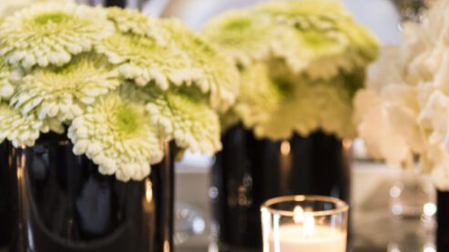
what is distance between pixel (280, 24) and the black cylindrical vase at (86, 217)
Answer in centimeters.

24

Distance of the black cylindrical vase at (86, 217) from the lens, in centimeters?

119

Estimate the real-world distance between pixel (96, 94) and pixel (430, 45). Answer in centimeters.

23

How far is pixel (280, 24) from me, looking through this camera, in centimeters?

135

In this picture, how far from the camera is pixel (96, 94), in centimeters?

116

please estimate depth for pixel (403, 89)
Answer in centimeters.

126

